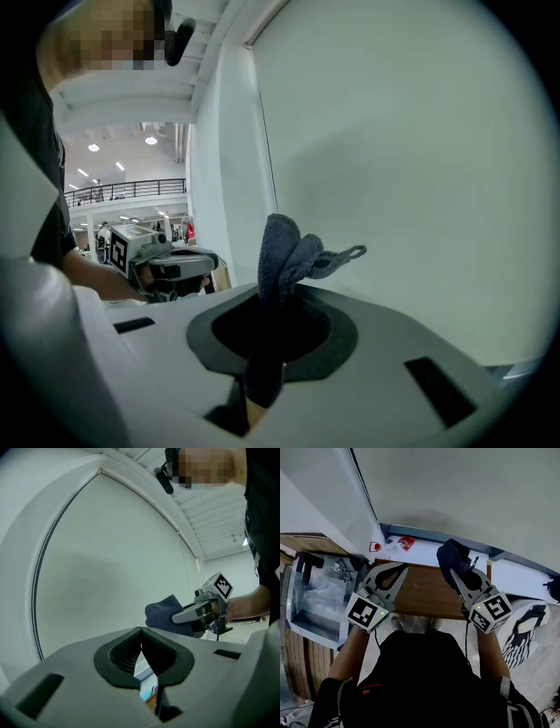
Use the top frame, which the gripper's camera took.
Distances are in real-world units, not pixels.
point x=287, y=278 ↔ point x=250, y=241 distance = 455 mm
point x=287, y=278 compared to point x=311, y=138, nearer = Point x=287, y=278
point x=245, y=201 depth from viewpoint = 531 mm
depth order point x=397, y=211 vs point x=250, y=241 - farther = Point x=250, y=241
point x=315, y=209 camera distance = 418 mm
camera depth of point x=361, y=182 = 292 mm
est. distance point x=245, y=201 to point x=315, y=209 = 282 mm
distance between point x=397, y=211 and point x=311, y=138 = 333 mm
